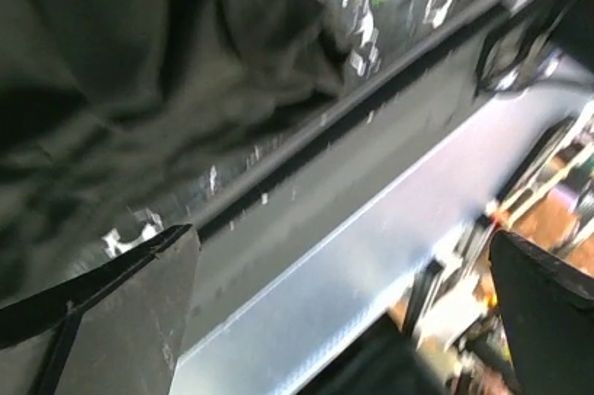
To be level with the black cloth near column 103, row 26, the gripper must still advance 4.0 cm.
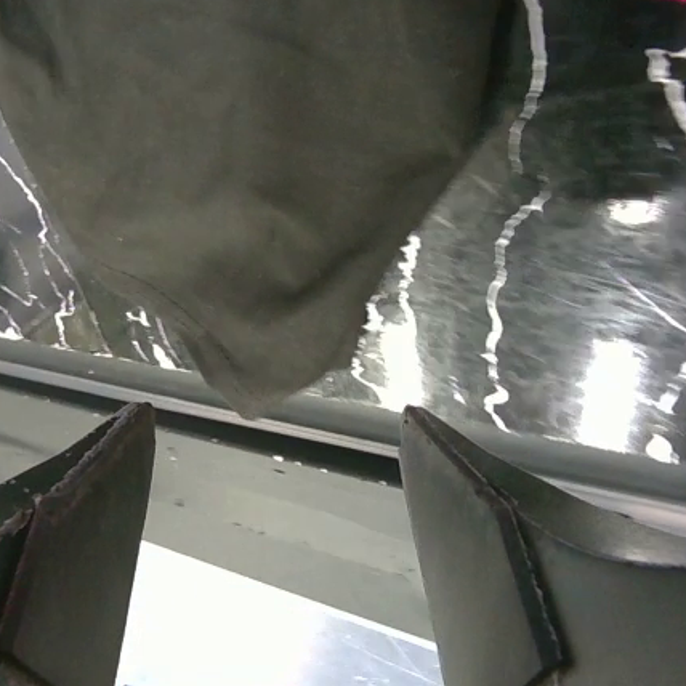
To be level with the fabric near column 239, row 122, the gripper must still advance 7.5 cm.
